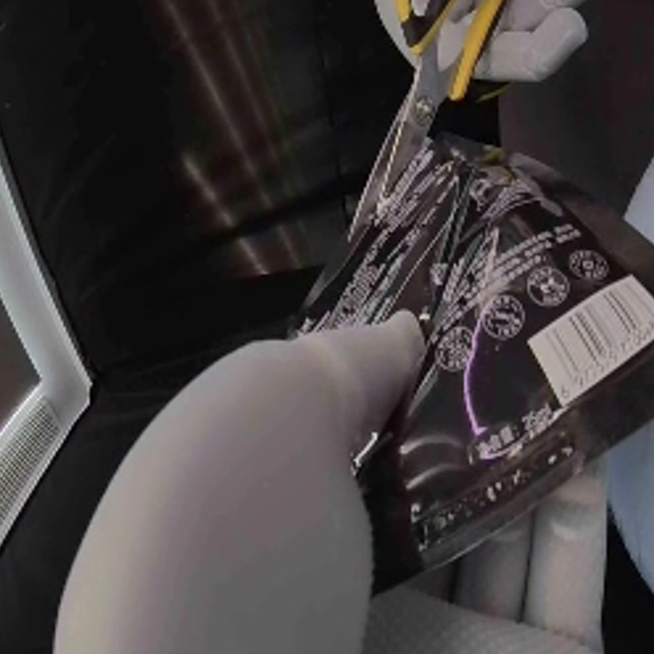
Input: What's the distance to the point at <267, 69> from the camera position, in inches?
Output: around 39.2 inches
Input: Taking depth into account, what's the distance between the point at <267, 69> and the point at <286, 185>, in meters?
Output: around 0.297 meters
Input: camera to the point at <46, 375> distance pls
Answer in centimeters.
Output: around 120.6 centimeters
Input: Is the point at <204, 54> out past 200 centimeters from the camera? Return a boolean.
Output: false
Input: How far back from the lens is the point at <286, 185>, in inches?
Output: around 44.3 inches
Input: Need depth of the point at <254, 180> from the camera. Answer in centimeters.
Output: around 112.2 centimeters
